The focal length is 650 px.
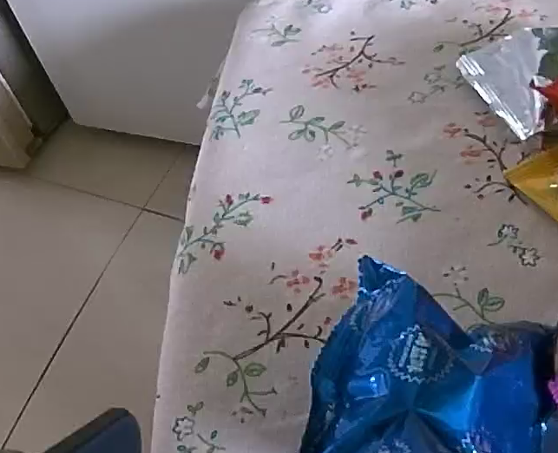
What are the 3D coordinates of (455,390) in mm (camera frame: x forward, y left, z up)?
(170, -48, -45)

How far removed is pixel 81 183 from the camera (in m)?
0.743

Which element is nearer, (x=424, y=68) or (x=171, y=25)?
(x=424, y=68)

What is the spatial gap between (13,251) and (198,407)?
546 mm

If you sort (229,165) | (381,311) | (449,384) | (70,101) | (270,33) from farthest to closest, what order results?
(70,101)
(270,33)
(229,165)
(381,311)
(449,384)

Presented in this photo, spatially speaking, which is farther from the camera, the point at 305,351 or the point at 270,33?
the point at 270,33

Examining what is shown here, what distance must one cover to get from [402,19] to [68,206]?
487 millimetres

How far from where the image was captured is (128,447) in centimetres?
12.3

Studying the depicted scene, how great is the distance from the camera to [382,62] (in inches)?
13.59

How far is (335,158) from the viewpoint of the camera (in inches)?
11.96

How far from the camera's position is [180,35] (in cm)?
55.5

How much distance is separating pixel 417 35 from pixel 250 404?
231 millimetres

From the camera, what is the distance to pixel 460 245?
259 millimetres

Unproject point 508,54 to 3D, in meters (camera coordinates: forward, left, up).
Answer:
(0.296, -0.110, 0.086)

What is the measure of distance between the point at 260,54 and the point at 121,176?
0.406m

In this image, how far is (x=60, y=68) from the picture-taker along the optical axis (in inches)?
26.61

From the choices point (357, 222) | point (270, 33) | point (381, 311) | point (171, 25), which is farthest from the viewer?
point (171, 25)

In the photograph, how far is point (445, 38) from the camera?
348 millimetres

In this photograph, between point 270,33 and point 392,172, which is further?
point 270,33

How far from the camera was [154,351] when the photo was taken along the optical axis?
594mm

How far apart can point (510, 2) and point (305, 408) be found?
0.278m

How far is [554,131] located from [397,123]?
3.05 inches

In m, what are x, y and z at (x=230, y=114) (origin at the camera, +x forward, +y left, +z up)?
(0.340, 0.026, 0.060)
